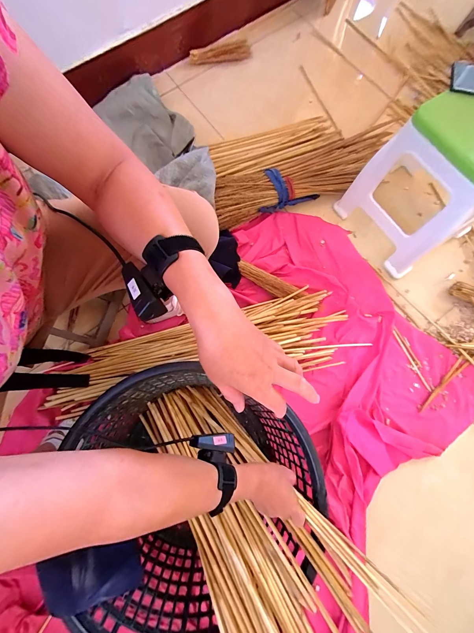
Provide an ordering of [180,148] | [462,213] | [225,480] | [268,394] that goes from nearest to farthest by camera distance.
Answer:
[268,394], [225,480], [462,213], [180,148]

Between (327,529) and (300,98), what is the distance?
1367 millimetres

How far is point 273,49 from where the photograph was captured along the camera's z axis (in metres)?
1.039

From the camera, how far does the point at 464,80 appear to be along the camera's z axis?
0.555 meters

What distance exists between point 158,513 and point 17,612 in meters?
0.694

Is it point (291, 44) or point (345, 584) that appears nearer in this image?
point (345, 584)

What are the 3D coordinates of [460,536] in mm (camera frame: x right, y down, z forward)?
(553, 543, 636)

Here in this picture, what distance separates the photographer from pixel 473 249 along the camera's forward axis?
823mm

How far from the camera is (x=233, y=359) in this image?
25.4cm

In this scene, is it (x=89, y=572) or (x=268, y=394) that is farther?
(x=89, y=572)

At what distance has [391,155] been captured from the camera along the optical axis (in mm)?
642

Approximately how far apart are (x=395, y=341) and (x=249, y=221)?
1.875 ft

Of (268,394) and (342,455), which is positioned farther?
(342,455)

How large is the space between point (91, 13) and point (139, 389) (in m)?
1.191

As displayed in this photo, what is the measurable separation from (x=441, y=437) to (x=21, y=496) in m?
0.897

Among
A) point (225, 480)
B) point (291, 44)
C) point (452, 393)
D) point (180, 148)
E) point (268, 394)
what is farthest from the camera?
point (291, 44)

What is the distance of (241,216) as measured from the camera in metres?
0.805

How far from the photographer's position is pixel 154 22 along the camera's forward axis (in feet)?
2.912

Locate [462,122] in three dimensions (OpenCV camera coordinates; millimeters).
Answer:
(555, -477, 634)

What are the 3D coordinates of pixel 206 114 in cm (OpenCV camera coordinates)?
(-11.1, -73.7, 94.1)

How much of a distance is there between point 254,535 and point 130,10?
4.918 ft

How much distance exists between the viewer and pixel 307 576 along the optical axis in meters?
0.445

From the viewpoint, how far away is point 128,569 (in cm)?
51.3
